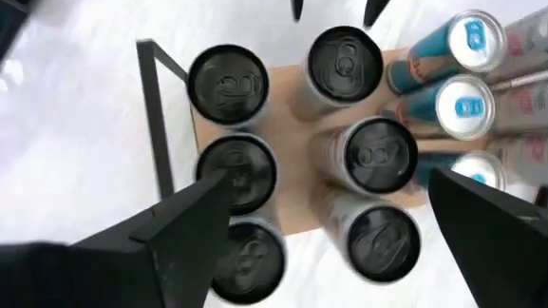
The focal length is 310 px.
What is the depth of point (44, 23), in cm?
37.9
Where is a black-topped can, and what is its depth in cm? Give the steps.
Pixel: (229, 81)
Edge pixels: (187, 86), (269, 86)
Size in the image = 269 − 187 = 82 px
True size ≈ 5.3 cm
Distance = focal length × true size ÷ size in the image = 310 × 5.3 ÷ 82 = 20.0 cm
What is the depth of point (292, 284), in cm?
40.2
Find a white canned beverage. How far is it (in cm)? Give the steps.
Pixel: (372, 231)
Edge pixels: (340, 252), (389, 203)
Size in the image = √((389 − 340)² + (252 − 203)²) = 69 px
True size ≈ 4.9 cm
Distance = focal length × true size ÷ size in the image = 310 × 4.9 ÷ 69 = 22.0 cm
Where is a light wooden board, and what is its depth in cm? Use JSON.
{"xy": [283, 131], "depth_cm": 36.1}
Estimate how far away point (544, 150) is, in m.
0.311
